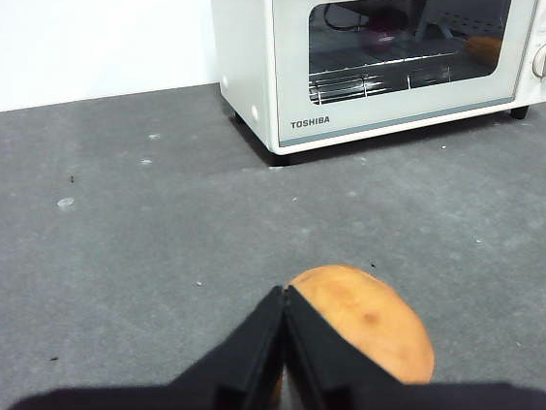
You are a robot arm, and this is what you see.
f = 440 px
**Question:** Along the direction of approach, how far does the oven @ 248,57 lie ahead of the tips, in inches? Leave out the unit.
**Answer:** 13.9

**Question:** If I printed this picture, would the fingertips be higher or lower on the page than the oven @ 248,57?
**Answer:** lower

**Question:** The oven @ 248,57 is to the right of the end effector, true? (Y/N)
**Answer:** N

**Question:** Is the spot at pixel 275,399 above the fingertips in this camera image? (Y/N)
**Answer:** N

